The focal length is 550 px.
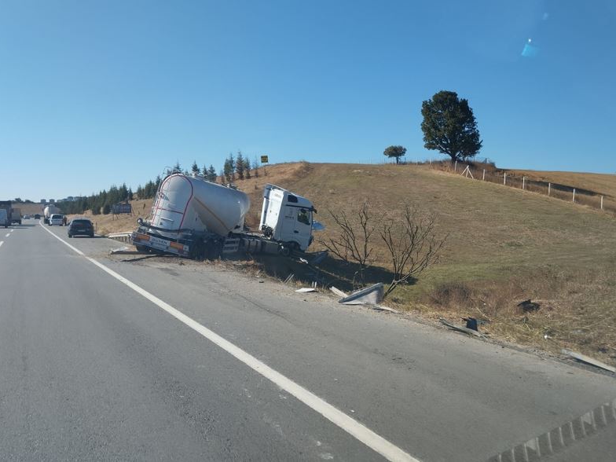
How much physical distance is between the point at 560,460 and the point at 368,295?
770 centimetres

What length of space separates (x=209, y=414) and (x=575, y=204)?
5178cm

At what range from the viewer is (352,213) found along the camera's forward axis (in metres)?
46.8

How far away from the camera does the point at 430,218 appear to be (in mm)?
44260

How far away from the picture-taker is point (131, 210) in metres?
71.3

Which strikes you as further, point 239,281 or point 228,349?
point 239,281

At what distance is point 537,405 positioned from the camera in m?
5.51

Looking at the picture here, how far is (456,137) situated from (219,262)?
60.6 meters

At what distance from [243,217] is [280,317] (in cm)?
1700

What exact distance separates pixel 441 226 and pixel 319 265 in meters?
16.7

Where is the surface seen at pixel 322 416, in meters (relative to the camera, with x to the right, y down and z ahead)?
(0.13, 1.72, 5.07)

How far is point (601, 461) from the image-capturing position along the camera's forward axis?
4277mm

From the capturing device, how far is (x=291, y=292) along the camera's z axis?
43.5ft

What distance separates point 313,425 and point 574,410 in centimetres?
263

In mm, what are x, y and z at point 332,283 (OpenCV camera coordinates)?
(1029, 2170, 22726)

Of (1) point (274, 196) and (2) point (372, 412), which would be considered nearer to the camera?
(2) point (372, 412)

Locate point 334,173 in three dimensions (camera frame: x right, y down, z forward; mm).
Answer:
(3215, -7049, 66787)

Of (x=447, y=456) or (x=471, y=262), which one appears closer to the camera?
(x=447, y=456)

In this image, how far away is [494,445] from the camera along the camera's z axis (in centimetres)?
455

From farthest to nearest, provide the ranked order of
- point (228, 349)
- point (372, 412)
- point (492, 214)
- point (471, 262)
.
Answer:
point (492, 214) > point (471, 262) > point (228, 349) > point (372, 412)

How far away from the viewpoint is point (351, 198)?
52.7 metres

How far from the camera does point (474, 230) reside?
132 feet

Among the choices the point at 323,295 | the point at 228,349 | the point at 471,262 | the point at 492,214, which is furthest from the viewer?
the point at 492,214
